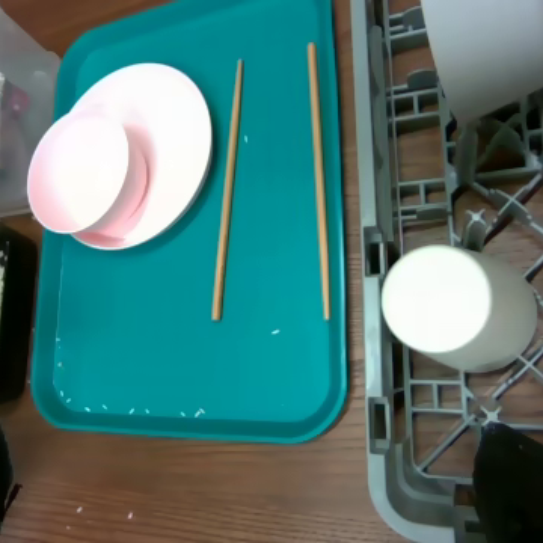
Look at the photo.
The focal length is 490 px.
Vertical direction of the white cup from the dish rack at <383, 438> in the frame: up
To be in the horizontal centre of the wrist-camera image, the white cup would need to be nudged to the left.
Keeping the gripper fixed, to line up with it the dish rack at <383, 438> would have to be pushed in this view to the left.
